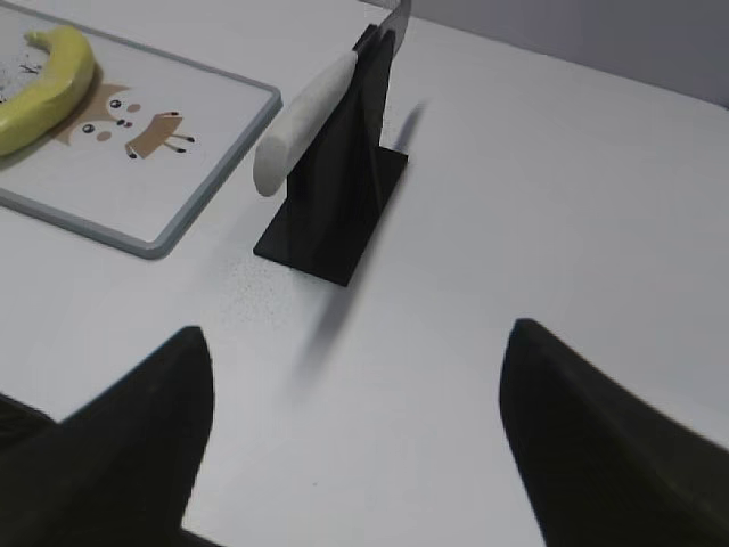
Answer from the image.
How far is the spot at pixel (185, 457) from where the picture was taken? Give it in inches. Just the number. 4.1
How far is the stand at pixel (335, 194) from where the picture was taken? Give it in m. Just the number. 0.401
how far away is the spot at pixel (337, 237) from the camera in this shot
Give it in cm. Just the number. 43.4
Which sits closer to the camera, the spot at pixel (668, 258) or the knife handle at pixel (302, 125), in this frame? knife handle at pixel (302, 125)
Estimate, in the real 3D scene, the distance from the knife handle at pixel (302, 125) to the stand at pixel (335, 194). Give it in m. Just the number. 0.103
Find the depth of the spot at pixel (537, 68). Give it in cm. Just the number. 60.1
